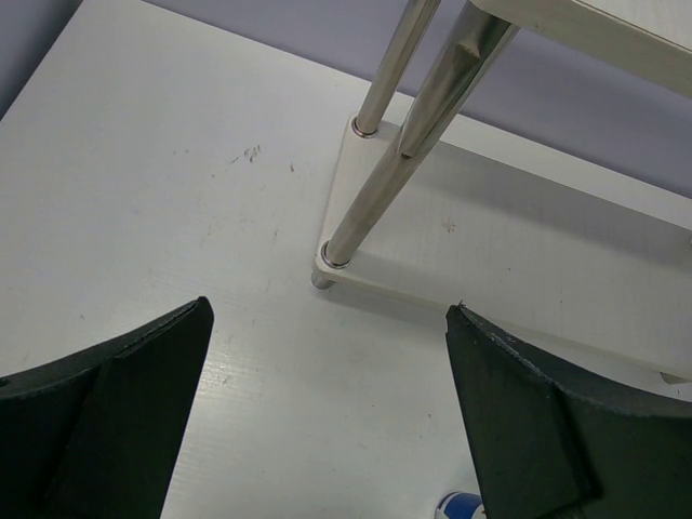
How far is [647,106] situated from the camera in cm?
53.5

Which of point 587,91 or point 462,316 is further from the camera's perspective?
point 587,91

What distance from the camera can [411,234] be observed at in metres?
0.427

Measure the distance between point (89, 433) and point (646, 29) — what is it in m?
0.203

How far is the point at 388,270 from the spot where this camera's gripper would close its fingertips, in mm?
260

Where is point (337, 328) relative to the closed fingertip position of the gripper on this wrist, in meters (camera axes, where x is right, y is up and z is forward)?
(-0.001, -0.051, 0.290)

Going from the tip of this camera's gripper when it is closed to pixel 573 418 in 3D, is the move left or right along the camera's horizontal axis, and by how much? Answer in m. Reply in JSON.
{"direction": "right", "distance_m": 0.043}

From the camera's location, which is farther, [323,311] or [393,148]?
[323,311]

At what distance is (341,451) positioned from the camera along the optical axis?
1.299 feet

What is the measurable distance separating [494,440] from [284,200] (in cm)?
40.4

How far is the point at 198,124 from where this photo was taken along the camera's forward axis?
0.484 m

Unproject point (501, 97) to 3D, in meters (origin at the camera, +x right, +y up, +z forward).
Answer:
(0.211, 0.221, 0.566)

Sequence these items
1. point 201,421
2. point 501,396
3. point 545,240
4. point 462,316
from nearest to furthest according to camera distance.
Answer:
1. point 501,396
2. point 462,316
3. point 201,421
4. point 545,240

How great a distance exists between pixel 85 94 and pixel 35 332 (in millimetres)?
264

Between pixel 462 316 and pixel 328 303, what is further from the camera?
pixel 328 303

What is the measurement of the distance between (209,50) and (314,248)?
0.956 ft

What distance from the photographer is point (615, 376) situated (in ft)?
1.664

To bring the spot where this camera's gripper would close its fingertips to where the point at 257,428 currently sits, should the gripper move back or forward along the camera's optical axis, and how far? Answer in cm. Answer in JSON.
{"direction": "forward", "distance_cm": 23.5}

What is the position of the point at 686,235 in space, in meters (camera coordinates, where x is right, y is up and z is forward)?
(0.440, 0.035, 0.538)

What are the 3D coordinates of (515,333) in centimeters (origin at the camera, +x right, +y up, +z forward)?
(17.4, -7.2, 42.8)

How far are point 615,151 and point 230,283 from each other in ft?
1.886

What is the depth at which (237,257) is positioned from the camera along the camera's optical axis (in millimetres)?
438

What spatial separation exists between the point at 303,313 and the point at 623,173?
554mm

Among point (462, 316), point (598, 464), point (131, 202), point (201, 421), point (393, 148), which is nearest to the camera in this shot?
point (598, 464)

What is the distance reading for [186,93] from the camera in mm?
495

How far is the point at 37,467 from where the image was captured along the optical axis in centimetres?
6.6

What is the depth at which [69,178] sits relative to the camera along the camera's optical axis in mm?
423
